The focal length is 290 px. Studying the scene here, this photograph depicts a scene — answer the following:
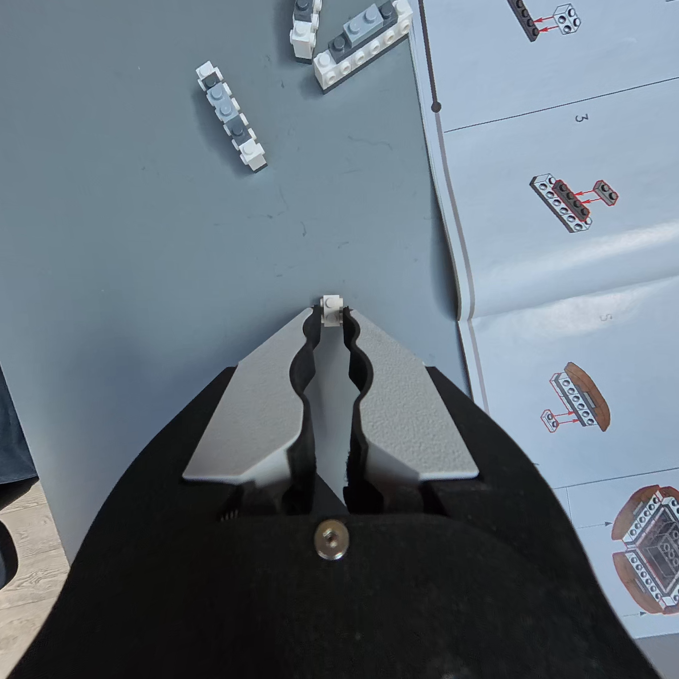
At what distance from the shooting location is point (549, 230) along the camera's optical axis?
140 millimetres

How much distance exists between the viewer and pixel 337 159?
0.150 metres

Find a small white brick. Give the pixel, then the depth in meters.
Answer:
(332, 310), 0.153 meters

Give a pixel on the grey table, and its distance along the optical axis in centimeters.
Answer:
(138,251), 15.9 centimeters

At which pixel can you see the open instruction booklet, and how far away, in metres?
[572, 251], 0.138 metres

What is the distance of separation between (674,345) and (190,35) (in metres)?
0.293

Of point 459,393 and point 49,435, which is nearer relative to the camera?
point 459,393

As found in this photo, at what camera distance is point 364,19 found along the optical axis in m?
0.125

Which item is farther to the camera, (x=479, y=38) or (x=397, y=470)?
(x=479, y=38)

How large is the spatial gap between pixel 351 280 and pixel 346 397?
0.211 feet

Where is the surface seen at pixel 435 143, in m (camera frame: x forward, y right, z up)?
(0.147, 0.048, 0.099)

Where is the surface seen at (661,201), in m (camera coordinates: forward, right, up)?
(0.134, 0.146, 0.063)

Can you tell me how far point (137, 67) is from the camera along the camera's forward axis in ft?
0.488

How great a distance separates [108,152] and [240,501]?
0.632ft

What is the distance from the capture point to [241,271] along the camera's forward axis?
158 millimetres

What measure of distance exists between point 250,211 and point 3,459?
1.082 ft

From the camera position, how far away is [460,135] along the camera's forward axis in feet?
0.477

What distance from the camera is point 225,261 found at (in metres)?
0.158

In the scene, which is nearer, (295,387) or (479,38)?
(295,387)

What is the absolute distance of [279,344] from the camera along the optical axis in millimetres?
106
